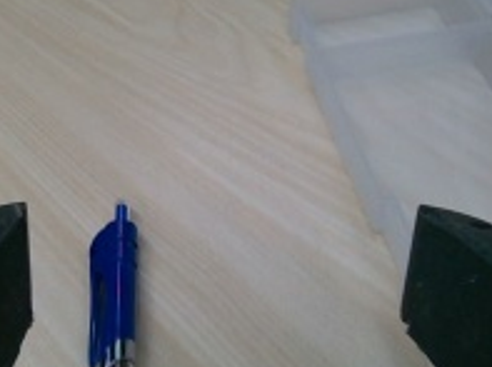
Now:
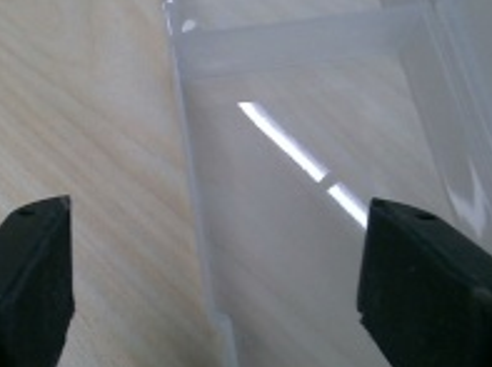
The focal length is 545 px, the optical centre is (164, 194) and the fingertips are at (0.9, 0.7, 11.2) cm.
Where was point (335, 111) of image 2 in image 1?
[435, 96]
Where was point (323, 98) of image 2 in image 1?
[423, 89]
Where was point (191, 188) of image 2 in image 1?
[340, 147]
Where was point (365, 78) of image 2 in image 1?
[452, 76]
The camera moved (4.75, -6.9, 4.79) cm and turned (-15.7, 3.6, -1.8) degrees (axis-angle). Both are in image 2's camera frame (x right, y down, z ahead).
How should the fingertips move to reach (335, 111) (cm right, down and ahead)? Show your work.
Same point in image 1: (435, 96)
Lens distortion: small
Without the rotation = (435, 96) rotated by (15.7, -3.6, 1.8) degrees = (421, -56)
Shift in y = -56 - 111 = -167 px
Pixels from centre = -56 - 194 = -250 px
Depth = (focal length * move down - pixels from centre * move ahead) / shift = (545 * (-6.9) - (-250) * 4.79) / (-167) = (-3760.5 - (-1197.5)) / (-167) = -2563 / (-167) = 15.3 cm
Right of the camera = (x - centre x) * depth / focal length = (335 - 164) * 15.3 / 545 = 4.8 cm
Down from the camera = (y - centre y) * depth / focal length = (111 - 194) * 15.3 / 545 = -2.3 cm
From the fingertips = (right, down, depth) - fingertips = (4.8, -2.3, 15.3) - (0.9, 0.7, 11.2) = (3.9, -3.0, 4.1) cm
Would the fingertips close on that exact spot? no
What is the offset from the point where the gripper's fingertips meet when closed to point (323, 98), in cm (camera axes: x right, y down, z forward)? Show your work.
Same point in image 1: (423, 89)
Lens distortion: small
Without the rotation = (423, 89) rotated by (15.7, -3.6, 1.8) degrees = (410, -65)
Shift in y = -65 - 98 = -163 px
Pixels from centre = -65 - 194 = -259 px
Depth = (focal length * move down - pixels from centre * move ahead) / shift = (545 * (-6.9) - (-259) * 4.79) / (-163) = (-3760.5 - (-1240.61)) / (-163) = -2519.89 / (-163) = 15.5 cm
Right of the camera = (x - centre x) * depth / focal length = (323 - 164) * 15.5 / 545 = 4.5 cm
Down from the camera = (y - centre y) * depth / focal length = (98 - 194) * 15.5 / 545 = -2.7 cm
From the fingertips = (right, down, depth) - fingertips = (4.5, -2.7, 15.5) - (0.9, 0.7, 11.2) = (3.6, -3.4, 4.3) cm
Would the fingertips close on that exact spot? no
